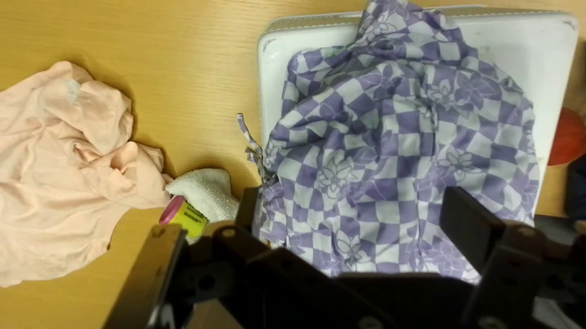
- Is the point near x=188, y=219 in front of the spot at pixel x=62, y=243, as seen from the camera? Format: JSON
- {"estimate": true}
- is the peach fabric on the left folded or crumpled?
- It's crumpled, lying loosely on the table.
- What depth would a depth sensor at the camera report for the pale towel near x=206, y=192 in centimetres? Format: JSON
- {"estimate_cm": 46.4}
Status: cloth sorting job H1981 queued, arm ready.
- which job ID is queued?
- The queued job is H1981.
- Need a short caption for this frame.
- Gripper over rumpled cloths on a wooden table
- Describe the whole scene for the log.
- A wooden table seen from above, with a checkered floral cloth bunched up on a white tray or bin and a peach cloth to its left. A small whitish cloth and a pink and yellow-green item sit between them, and something red is at the right edge. Black gripper parts cover the bottom of the view.
